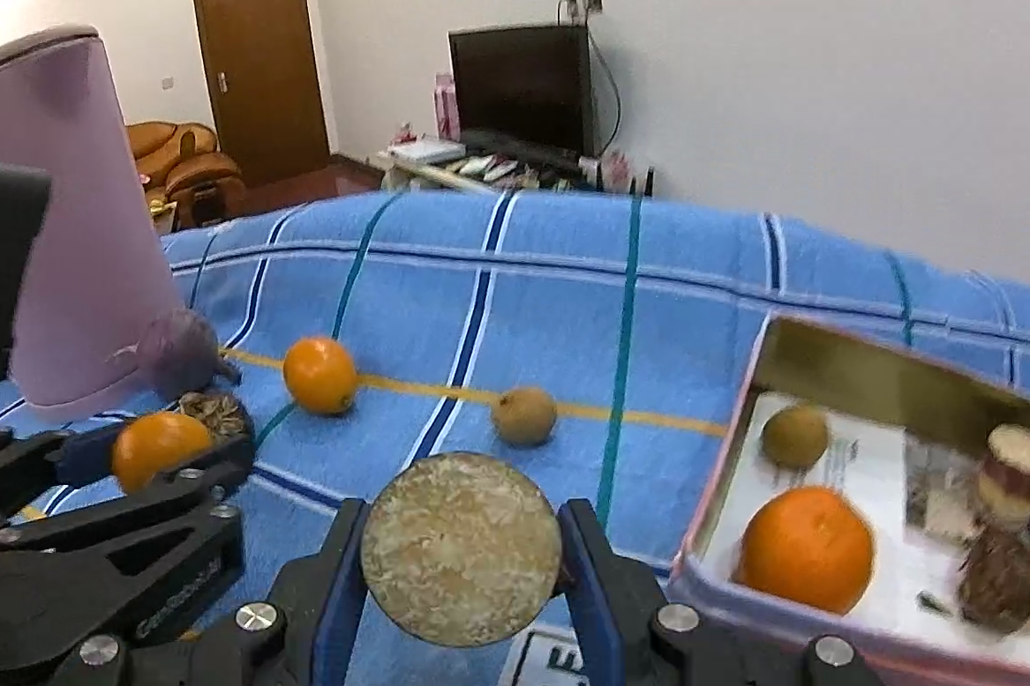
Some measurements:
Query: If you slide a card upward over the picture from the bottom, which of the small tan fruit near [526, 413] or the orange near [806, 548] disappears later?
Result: the small tan fruit
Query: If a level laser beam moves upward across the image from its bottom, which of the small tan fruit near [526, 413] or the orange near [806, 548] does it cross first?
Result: the orange
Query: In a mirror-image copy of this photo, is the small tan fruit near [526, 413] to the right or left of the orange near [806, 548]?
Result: right
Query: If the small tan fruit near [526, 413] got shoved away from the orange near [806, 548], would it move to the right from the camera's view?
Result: no
